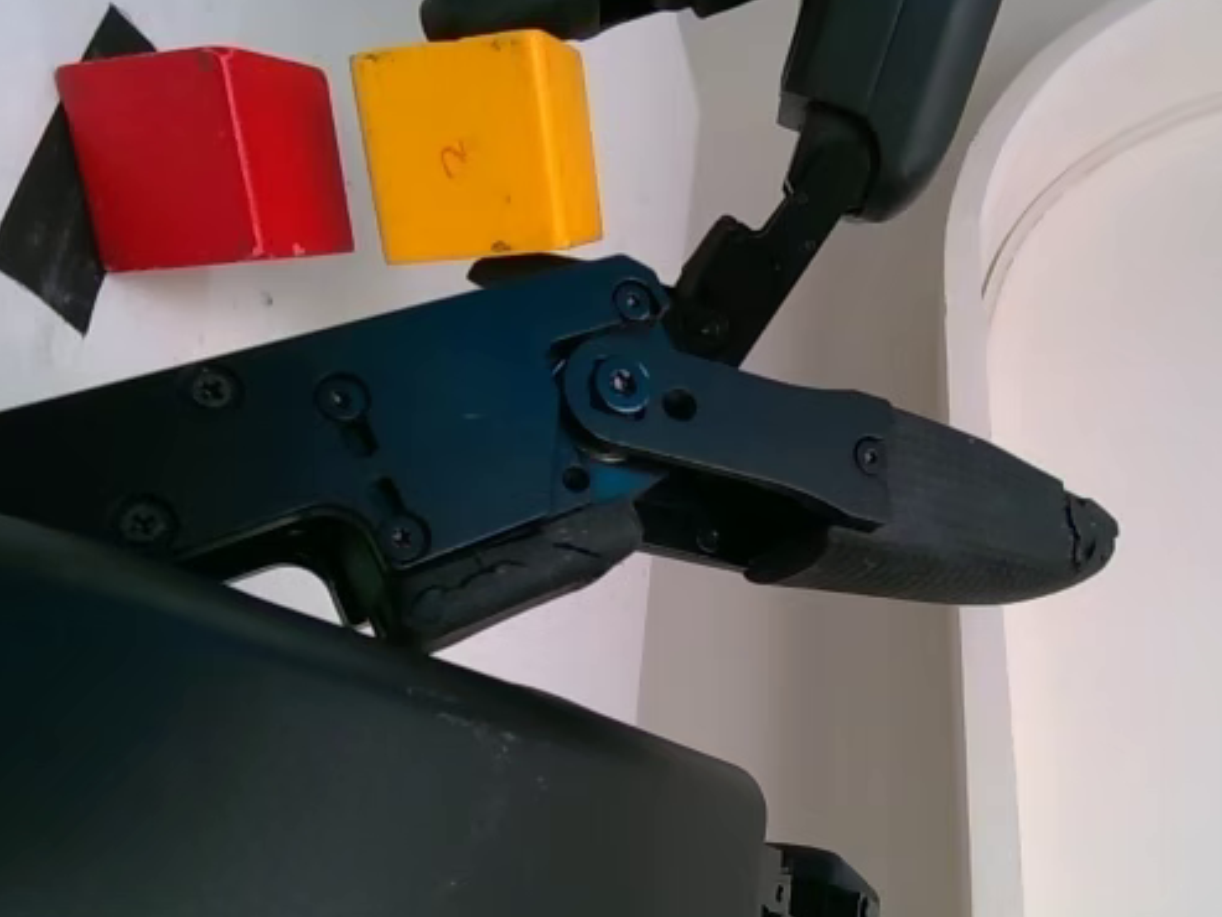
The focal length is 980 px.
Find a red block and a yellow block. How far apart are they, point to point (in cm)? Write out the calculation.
Red block: at (204, 144), depth ≈ 23.5 cm
Yellow block: at (474, 125), depth ≈ 23.2 cm
Difference across the image ≈ 6.7 cm
Depth difference = 23.5 - 23.2 = 0.3 cm
Distance = √(difference across the image² + depth difference²) = √(6.7² + 0.3²) = 6.7 cm
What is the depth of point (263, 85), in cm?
24.1
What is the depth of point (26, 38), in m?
0.23
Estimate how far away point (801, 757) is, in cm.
64.5
